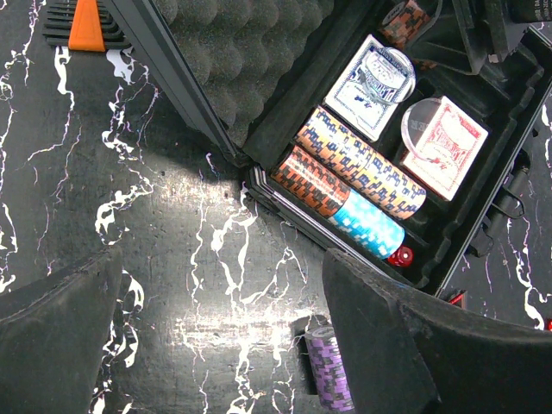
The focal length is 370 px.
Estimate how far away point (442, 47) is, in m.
0.338
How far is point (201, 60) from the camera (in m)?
0.239
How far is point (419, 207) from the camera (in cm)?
35.1
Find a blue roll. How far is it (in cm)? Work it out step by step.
Position in the image: (360, 220)
Endpoints: (342, 206), (397, 248)
Size in the image = √((397 − 342)² + (248 − 206)²) = 69 px
True size ≈ 6.6 cm
Distance from the camera = focal length × true size / size in the image = 370 × 6.6 / 69 = 35.4 cm
